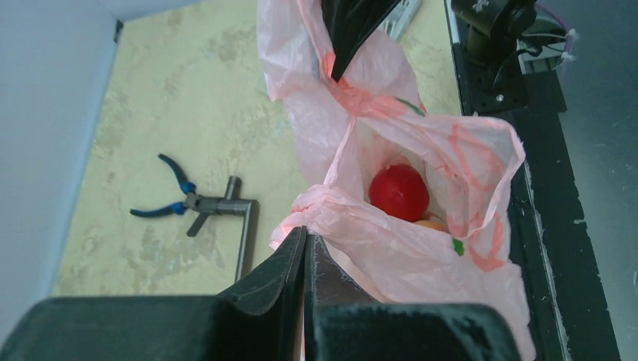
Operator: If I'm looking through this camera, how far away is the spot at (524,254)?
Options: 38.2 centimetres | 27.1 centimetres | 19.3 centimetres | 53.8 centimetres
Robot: 38.2 centimetres
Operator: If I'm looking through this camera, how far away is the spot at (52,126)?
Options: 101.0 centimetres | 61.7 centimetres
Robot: 61.7 centimetres
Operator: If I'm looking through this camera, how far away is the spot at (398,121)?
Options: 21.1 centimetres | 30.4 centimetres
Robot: 21.1 centimetres
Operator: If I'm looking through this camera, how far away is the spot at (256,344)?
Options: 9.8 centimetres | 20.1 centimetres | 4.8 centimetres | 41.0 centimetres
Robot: 4.8 centimetres
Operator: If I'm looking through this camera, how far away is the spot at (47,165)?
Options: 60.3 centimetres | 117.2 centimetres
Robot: 60.3 centimetres
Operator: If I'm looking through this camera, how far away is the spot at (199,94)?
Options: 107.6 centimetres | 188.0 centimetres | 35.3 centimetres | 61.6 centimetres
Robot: 61.6 centimetres
